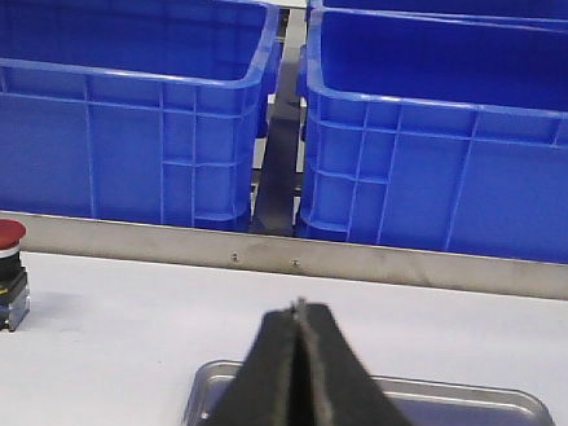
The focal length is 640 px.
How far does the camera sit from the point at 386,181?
1.824 feet

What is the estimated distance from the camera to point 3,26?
32.05 inches

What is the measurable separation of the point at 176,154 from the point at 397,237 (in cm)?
21.5

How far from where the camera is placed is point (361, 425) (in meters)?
0.077

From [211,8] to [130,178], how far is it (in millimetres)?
314

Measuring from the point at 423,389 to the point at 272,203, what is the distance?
256mm

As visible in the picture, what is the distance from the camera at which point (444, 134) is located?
20.86 inches

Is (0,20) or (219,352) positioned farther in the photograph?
(0,20)

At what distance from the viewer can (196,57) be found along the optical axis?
0.821 metres

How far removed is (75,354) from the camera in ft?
1.510

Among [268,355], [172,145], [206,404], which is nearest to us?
[268,355]

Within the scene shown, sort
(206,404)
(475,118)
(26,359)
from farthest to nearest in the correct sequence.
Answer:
1. (475,118)
2. (26,359)
3. (206,404)

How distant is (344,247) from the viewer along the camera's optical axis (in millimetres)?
584

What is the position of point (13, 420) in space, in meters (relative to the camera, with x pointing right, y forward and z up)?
(-0.163, 0.396, -0.125)

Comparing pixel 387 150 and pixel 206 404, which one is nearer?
pixel 206 404

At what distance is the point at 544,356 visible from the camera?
50.4cm

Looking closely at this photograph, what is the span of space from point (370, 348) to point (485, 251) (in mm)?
166

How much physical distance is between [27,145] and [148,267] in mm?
152

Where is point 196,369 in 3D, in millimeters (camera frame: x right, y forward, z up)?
(-62, 455, -109)

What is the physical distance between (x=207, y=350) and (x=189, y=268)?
127 millimetres

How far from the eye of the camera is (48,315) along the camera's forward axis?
50.3cm

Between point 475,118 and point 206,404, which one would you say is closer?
point 206,404

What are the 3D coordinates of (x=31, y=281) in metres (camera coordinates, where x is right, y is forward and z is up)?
(-0.214, 0.549, -0.058)
